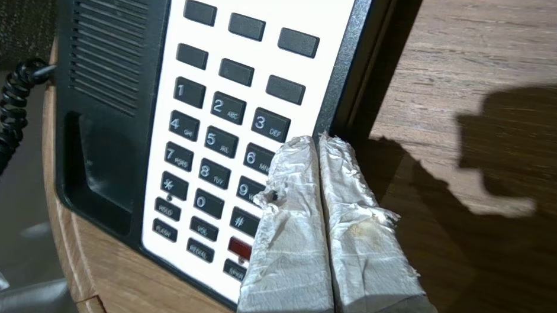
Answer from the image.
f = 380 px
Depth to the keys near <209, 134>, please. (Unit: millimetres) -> 147
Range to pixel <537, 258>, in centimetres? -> 13.3
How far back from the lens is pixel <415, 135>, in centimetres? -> 14.6
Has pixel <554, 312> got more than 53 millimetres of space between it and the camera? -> Yes
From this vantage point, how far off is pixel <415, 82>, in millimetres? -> 143
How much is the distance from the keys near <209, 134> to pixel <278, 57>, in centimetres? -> 4.2
